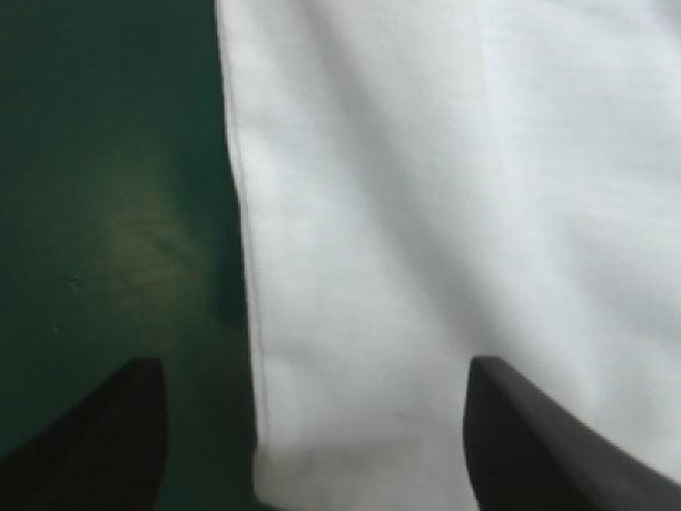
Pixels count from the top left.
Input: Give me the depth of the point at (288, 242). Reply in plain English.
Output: The camera depth at the point at (288, 242) is 0.135 m.
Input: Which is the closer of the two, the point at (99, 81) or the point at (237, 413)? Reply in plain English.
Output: Measured from the camera, the closer of the point at (99, 81) and the point at (237, 413) is the point at (99, 81).
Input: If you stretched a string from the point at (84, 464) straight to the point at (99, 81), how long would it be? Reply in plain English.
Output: Measured in 3D, the distance from the point at (84, 464) to the point at (99, 81) is 0.083 m.
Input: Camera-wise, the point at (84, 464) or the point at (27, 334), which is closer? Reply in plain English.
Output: Comparing the point at (84, 464) with the point at (27, 334), the nearer to the camera is the point at (84, 464).
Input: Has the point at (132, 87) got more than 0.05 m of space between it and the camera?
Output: yep
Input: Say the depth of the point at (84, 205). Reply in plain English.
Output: As far as I can tell, the point at (84, 205) is 0.137 m from the camera.
